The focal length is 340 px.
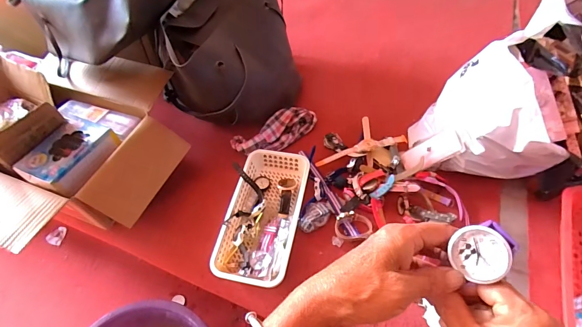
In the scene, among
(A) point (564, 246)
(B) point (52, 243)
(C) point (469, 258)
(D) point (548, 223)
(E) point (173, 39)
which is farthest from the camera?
(B) point (52, 243)

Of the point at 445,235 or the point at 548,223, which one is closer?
the point at 445,235

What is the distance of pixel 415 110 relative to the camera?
787 millimetres

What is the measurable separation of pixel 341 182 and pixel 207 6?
514 millimetres

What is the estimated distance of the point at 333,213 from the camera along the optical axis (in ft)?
2.155

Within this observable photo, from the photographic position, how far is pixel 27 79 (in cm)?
68.4

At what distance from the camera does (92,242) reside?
874mm

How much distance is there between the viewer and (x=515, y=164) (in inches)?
23.02

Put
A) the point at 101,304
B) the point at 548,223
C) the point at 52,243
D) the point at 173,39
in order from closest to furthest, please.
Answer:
the point at 548,223, the point at 173,39, the point at 101,304, the point at 52,243

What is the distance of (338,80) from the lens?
890mm

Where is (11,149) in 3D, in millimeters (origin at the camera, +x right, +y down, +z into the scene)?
(-516, -26, 620)

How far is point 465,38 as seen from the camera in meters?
1.000

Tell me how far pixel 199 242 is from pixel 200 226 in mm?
32

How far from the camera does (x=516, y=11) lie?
108.1 cm

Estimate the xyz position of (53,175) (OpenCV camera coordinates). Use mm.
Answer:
(-419, 21, 595)

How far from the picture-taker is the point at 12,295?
31.92 inches

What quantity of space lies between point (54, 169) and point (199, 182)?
25.7 cm

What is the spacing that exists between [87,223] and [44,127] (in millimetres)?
214

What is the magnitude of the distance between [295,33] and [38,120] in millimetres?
698

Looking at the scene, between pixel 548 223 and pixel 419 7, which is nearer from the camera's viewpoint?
pixel 548 223

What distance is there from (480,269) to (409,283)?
5.7cm

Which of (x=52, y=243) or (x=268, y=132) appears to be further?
(x=52, y=243)

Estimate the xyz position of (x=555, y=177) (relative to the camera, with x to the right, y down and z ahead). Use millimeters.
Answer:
(404, 22, 514)
